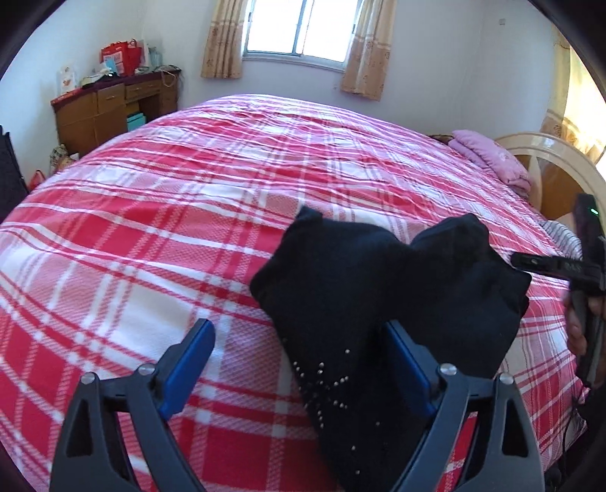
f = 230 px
The black pants seen at column 379, row 303 are how far from the camera?
Answer:
11 centimetres
Give the depth of point column 156, row 338 relative to the camera.
Answer:
11 centimetres
Less than 11 centimetres from the camera: is that where the plaid bed seen at column 227, row 170 is? Answer yes or no.
Answer:
No
How far does point column 305, row 339 lie from the point of view of this shot?
Answer:
10 centimetres
Give an estimate of the distance between point column 156, row 338 and the black pants seen at column 379, row 303.
Answer:
12 centimetres
Depth estimate for point column 297, row 67, please.
Answer:
158 centimetres
Estimate the distance from the camera to point column 211, row 373.
Answer:
11 centimetres
